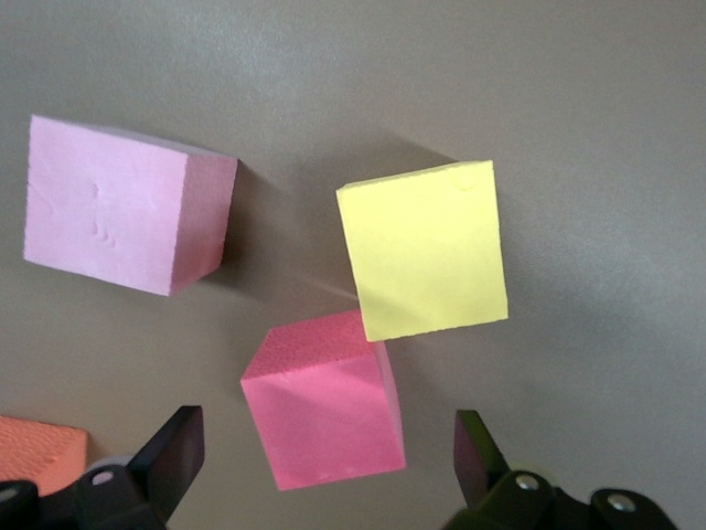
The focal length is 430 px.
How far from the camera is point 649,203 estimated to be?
219 millimetres

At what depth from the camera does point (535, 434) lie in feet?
0.829

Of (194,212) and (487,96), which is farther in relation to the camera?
(487,96)

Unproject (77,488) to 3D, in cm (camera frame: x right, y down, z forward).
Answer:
(-6.6, 5.2, 10.1)

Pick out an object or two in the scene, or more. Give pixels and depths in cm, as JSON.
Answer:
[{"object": "pale pink cube", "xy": [127, 207], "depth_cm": 17.0}, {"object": "red-pink cube", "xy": [325, 414], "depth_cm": 18.8}, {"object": "yellow cube", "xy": [425, 250], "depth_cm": 16.8}]

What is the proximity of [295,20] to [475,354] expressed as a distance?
0.198 meters

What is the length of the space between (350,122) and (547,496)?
0.179 meters

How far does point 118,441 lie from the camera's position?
26.6cm

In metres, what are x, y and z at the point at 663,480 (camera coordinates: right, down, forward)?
(0.185, 0.127, 0.256)

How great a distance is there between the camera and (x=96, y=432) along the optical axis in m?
0.265

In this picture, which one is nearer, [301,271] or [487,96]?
[487,96]

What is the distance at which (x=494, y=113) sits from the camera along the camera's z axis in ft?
0.693

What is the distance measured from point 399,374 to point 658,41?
8.29 inches

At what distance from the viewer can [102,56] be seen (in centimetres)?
21.3

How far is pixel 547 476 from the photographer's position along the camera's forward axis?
10.20 inches

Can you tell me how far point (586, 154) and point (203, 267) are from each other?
0.199 m

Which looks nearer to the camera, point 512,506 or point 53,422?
point 512,506

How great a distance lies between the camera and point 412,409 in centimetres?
25.2
